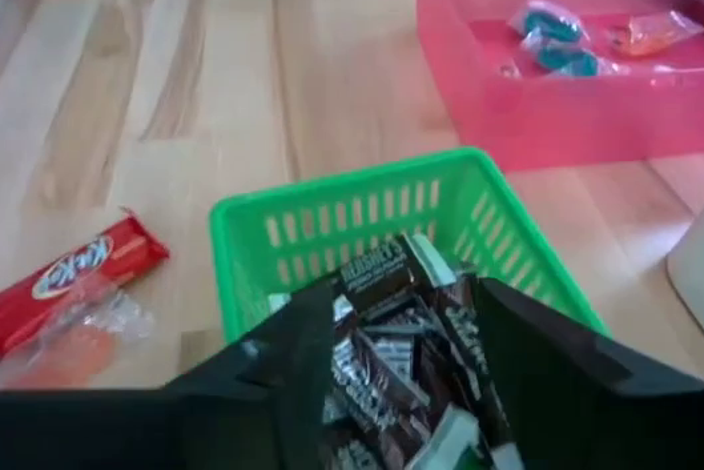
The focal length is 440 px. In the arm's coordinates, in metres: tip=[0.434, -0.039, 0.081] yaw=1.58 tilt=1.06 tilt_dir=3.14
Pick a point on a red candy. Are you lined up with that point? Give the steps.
Red candy: at (7, 321)
Where the gripper would land if lowered vertically: (402, 385)
Offset right in the image ≈ -0.158 m
Offset up in the image ≈ 0.025 m
Image right, in the arm's axes = (cos(yaw), sin(yaw)) = (cos(1.58), sin(1.58)) = (-0.009, 1.000)
Image up, in the arm's axes = (-sin(yaw), cos(yaw)) = (-1.000, -0.009)
Move = offset right × image right + offset up × image up = -0.158 × (-0.009, 1.000) + 0.025 × (-1.000, -0.009) = (-0.024, -0.158) m
Goal = tip + move = (0.434, -0.039) + (-0.024, -0.158) = (0.410, -0.197) m
Length of the move = √((-0.024)² + (-0.158)²) = 0.160 m
Lined up (within 0.02 m)? 0.160 ≥ 0.02, so no
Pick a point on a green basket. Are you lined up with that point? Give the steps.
Green basket: at (290, 229)
Where the gripper would land if lowered vertically: (402, 385)
Offset right in the image ≈ -0.043 m
Offset up in the image ≈ 0.055 m
Image right, in the arm's axes = (cos(yaw), sin(yaw)) = (cos(1.58), sin(1.58)) = (-0.009, 1.000)
Image up, in the arm's axes = (-sin(yaw), cos(yaw)) = (-1.000, -0.009)
Move = offset right × image right + offset up × image up = -0.043 × (-0.009, 1.000) + 0.055 × (-1.000, -0.009) = (-0.055, -0.043) m
Goal = tip + move = (0.434, -0.039) + (-0.055, -0.043) = (0.379, -0.082) m
Length of the move = √((-0.055)² + (-0.043)²) = 0.070 m
Lined up (within 0.02 m)? 0.070 ≥ 0.02, so no
